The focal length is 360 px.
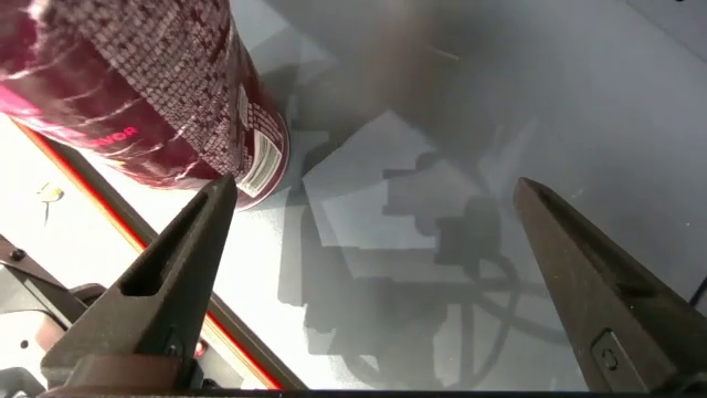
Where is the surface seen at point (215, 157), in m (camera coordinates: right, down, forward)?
(-0.048, -0.014, 0.124)

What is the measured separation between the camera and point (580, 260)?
0.088m

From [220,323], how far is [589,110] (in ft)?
0.819

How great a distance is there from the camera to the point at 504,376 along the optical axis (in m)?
0.184

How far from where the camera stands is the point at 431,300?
0.623ft

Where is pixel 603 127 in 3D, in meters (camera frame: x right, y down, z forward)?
(0.155, -0.044, 0.225)

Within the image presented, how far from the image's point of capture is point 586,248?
0.089m

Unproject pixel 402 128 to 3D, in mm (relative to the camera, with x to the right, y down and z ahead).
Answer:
(28, -41, 211)

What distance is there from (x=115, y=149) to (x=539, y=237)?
12.2 centimetres

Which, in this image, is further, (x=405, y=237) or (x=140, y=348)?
(x=405, y=237)

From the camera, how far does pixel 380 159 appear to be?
206 millimetres

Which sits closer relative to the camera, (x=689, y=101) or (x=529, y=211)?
(x=529, y=211)

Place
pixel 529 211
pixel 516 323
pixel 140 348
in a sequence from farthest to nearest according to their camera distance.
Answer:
1. pixel 516 323
2. pixel 529 211
3. pixel 140 348

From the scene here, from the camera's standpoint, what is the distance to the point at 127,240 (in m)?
0.184

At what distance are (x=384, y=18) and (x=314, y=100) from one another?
0.240 ft

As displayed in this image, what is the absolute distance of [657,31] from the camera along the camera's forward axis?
0.790ft

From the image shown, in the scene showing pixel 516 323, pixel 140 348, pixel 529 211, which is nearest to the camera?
pixel 140 348

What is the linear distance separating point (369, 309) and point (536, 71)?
181 millimetres

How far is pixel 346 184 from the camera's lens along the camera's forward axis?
7.89 inches

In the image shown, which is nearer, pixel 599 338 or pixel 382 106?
pixel 599 338

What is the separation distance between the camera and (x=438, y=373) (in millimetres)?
181

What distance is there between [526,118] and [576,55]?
62 millimetres

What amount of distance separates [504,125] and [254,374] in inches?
7.67
